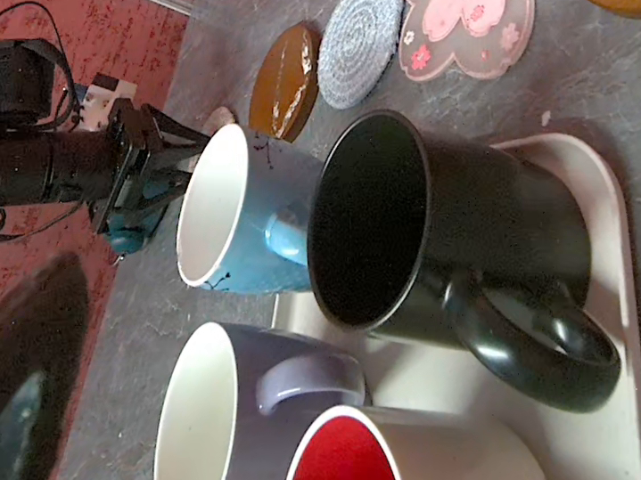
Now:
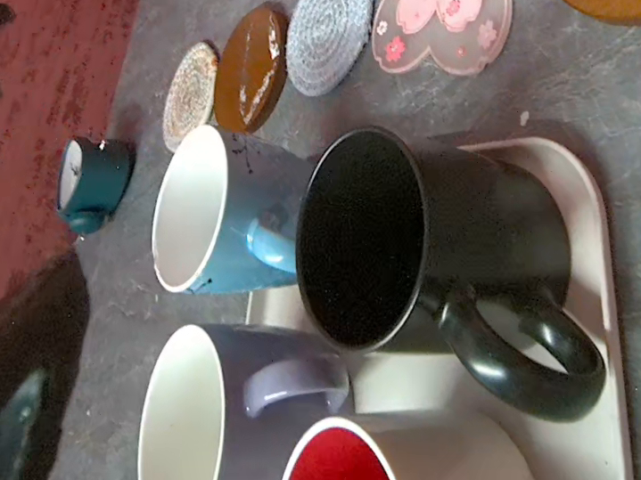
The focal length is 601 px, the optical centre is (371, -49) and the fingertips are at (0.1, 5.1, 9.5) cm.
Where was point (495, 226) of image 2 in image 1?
[509, 219]
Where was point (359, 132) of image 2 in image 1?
[371, 116]
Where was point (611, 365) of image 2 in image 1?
[629, 366]
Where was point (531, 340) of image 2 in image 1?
[543, 333]
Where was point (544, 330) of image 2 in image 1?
[558, 326]
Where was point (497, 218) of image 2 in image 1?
[513, 211]
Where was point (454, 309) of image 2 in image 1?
[457, 289]
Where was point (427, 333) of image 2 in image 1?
[432, 316]
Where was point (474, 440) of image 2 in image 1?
[490, 446]
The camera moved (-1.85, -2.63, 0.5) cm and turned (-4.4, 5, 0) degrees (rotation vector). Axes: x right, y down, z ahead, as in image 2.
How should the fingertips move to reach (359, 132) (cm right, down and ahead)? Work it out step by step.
In image 1: (371, 116)
Lens distortion: small
With the camera's turn undone = (371, 116) rotated by (4.4, -5, 0) degrees = (319, 68)
Parallax in y = 68 - 132 = -64 px
Pixels from centre = 68 - (-49) = 117 px
Depth = (focal length * move down - pixels from centre * move ahead) / parallax = (601 * (-2.63) - 117 * 0.5) / (-64) = (-1580.63 - 58.5) / (-64) = -1639.13 / (-64) = 25.6 cm
Right of the camera: about -0.5 cm
Down from the camera: about 7.2 cm
Offset = (right, down, depth) - fingertips = (-0.5, 7.2, 25.6) - (0.1, 5.1, 9.5) = (-0.6, 2.1, 16.1) cm
Between the fingers? no
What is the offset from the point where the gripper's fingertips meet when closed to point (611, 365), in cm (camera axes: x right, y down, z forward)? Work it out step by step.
In image 1: (629, 366)
Lens distortion: small
With the camera's turn undone = (629, 366) rotated by (4.4, -5, 0) degrees = (559, 290)
Parallax in y = 290 - 365 = -75 px
Pixels from centre = 290 - (-49) = 339 px
Depth = (focal length * move down - pixels from centre * move ahead) / parallax = (601 * (-2.63) - 339 * 0.5) / (-75) = (-1580.63 - 169.5) / (-75) = -1750.13 / (-75) = 23.3 cm
Right of the camera: about 9.3 cm
Down from the camera: about 15.0 cm
Offset = (right, down, depth) - fingertips = (9.3, 15.0, 23.3) - (0.1, 5.1, 9.5) = (9.2, 9.9, 13.8) cm
Between the fingers? no
